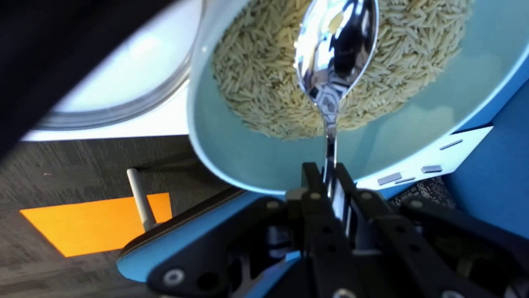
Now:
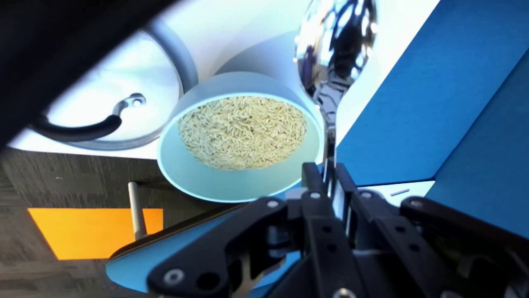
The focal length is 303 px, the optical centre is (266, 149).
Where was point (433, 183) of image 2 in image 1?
[490, 129]
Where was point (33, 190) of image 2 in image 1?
[21, 190]
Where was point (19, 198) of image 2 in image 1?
[8, 201]
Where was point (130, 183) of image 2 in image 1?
[129, 170]
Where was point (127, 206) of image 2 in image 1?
[130, 194]
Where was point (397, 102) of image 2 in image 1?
hidden
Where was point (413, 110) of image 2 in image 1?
hidden
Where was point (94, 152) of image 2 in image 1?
[61, 134]
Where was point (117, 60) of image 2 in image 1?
out of view
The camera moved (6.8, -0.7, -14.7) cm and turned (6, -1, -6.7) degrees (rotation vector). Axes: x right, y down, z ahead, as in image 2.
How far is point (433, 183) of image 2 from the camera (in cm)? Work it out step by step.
Same point in image 1: (490, 129)
Lens distortion: small
Corrected for the turn = (490, 129) rotated by (-6, 1, 6.7) degrees = (498, 188)
Disparity in x = 498 - 433 = 65 px
Pixels from centre = 498 - 266 = 232 px
Depth = (focal length * move right - pixels from centre * move ahead) / disparity = (303 * 6.8 - 232 * (-14.7)) / 65 = (2060.4 - (-3410.4)) / 65 = 5470.8 / 65 = 84.2 cm
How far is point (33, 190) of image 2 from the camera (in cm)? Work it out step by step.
Same point in image 1: (21, 190)
Lens distortion: small
Corrected for the turn = (21, 190) rotated by (-6, 1, 6.7) degrees = (21, 193)
Disparity in x = 21 - 33 = -12 px
Pixels from centre = 21 - 266 = -245 px
Depth = (focal length * move right - pixels from centre * move ahead) / disparity = (303 * 6.8 - (-245) * (-14.7)) / (-12) = (2060.4 - 3601.5) / (-12) = -1541.1 / (-12) = 128.4 cm
